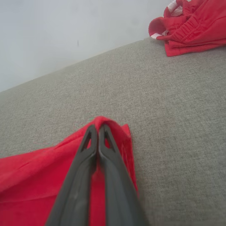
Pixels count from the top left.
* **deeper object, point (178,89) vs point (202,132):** point (178,89)
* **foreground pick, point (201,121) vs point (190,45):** point (201,121)
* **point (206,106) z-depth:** 6 in
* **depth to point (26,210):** 5 in
